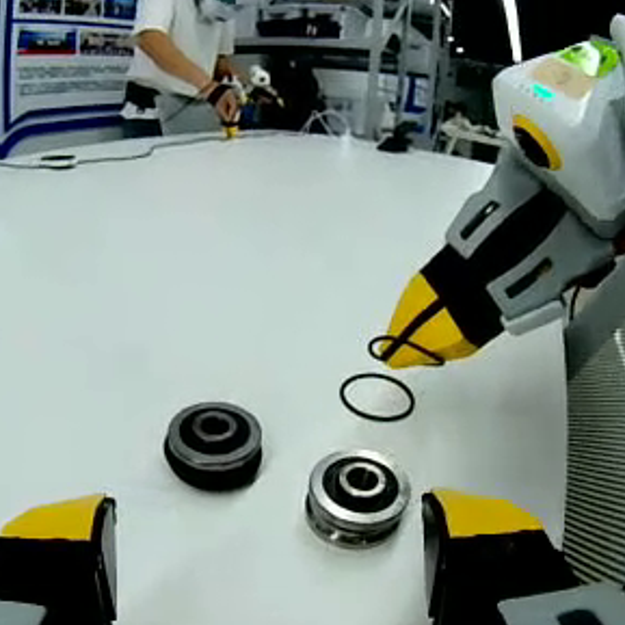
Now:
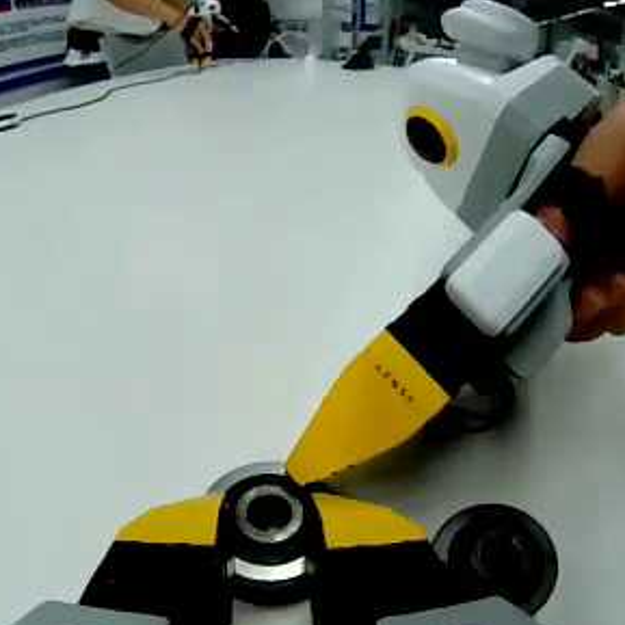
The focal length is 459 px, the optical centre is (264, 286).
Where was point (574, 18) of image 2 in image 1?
hidden
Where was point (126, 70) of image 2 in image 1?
[172, 130]
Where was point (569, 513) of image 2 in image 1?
[450, 482]
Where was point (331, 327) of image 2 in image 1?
[298, 342]
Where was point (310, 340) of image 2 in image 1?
[280, 348]
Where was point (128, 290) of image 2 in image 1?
[155, 302]
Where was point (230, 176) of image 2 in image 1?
[250, 233]
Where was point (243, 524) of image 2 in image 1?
[200, 426]
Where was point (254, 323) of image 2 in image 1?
[242, 333]
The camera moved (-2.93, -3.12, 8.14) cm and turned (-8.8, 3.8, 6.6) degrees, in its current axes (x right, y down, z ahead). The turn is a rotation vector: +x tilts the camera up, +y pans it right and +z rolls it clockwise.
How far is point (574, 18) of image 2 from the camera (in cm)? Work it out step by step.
Same point in image 1: hidden, so can't triangulate
Depth ~ 436.7 cm
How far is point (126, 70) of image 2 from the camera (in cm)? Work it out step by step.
Same point in image 1: (172, 130)
Lens distortion: too large to triangulate
Depth ~ 138.2 cm
